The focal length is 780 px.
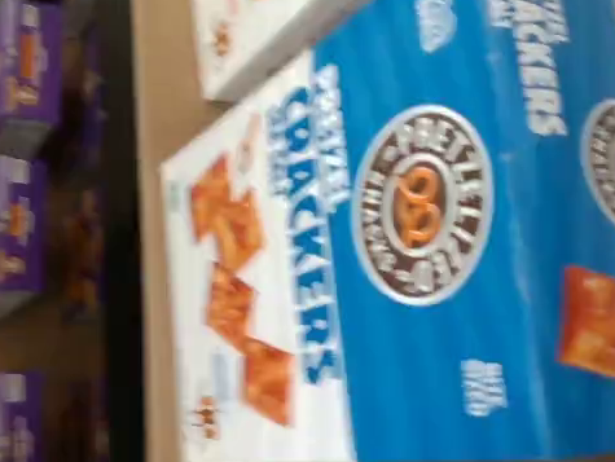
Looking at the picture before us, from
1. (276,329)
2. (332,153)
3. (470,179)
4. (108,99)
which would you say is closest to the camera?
(470,179)

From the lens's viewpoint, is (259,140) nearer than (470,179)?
No

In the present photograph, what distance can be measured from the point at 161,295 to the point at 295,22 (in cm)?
13.8

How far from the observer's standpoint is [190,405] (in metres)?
0.343

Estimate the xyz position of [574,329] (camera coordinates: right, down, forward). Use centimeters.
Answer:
(6.4, 2.3, 18.4)

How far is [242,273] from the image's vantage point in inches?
11.90

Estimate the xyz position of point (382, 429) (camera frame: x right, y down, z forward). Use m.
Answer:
(0.022, 0.058, 0.228)

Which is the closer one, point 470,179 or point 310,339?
point 470,179

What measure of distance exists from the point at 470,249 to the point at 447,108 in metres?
0.041

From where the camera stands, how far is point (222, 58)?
0.384 meters

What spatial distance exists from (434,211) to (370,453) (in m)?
0.075

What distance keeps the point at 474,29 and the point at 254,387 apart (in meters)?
0.156

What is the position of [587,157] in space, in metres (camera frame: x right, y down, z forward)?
(0.073, -0.019, 0.201)

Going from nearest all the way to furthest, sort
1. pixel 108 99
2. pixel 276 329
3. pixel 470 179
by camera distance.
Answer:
pixel 470 179, pixel 276 329, pixel 108 99

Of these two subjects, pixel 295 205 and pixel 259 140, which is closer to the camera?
pixel 295 205

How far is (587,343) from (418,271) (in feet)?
0.168

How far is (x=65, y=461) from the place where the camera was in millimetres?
924

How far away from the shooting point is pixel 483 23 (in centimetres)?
20.3

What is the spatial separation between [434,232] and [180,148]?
8.07 inches

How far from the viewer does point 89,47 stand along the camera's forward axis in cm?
91.5

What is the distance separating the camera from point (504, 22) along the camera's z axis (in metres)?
0.203

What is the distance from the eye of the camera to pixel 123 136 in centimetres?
40.6

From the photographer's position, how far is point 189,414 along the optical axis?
0.344 m
